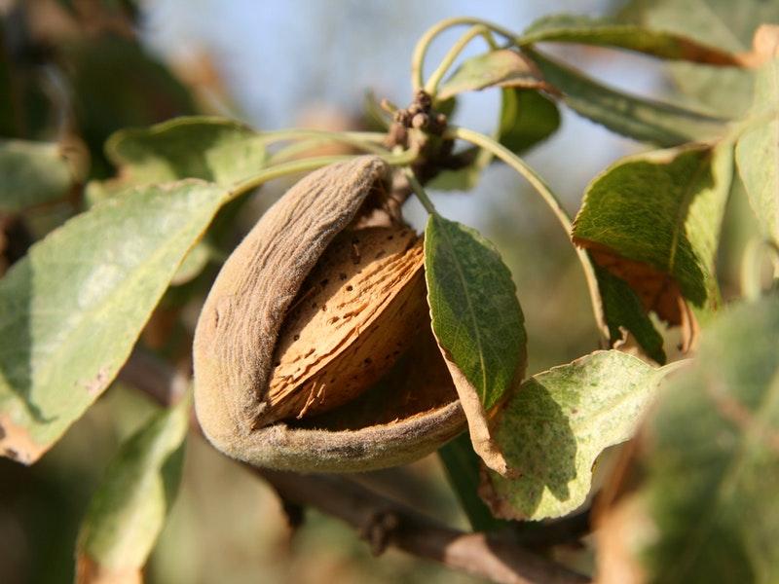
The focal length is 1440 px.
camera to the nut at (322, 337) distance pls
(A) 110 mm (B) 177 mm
B
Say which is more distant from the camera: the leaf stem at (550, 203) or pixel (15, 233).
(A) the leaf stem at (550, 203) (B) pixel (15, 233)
B
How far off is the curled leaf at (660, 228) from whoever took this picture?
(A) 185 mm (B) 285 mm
A
